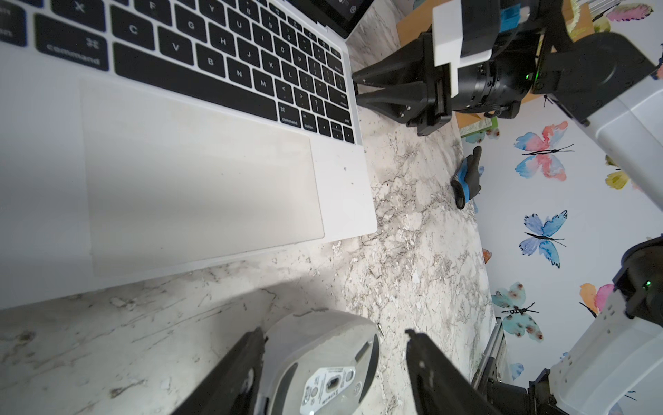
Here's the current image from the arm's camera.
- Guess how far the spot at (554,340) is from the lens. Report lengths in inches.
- 24.4 inches
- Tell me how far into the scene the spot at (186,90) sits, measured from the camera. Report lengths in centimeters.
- 13.8 centimeters
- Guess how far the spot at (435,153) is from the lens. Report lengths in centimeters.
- 50.2 centimeters
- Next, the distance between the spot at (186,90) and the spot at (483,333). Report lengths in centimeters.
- 67.6 centimeters
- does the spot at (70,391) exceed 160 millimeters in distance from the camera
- No
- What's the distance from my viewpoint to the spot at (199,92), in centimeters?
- 14.3 centimeters
